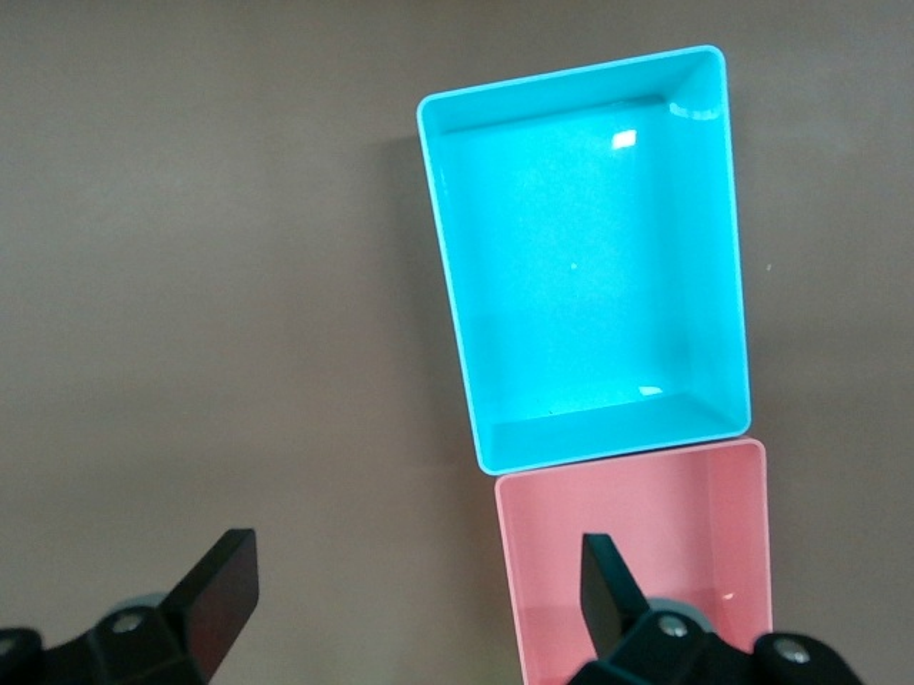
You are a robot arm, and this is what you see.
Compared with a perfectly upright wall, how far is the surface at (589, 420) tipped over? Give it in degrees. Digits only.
4

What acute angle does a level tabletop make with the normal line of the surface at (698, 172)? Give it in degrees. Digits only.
3

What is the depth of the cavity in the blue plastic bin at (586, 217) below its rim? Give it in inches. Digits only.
4.0

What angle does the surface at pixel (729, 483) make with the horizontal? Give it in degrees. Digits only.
84

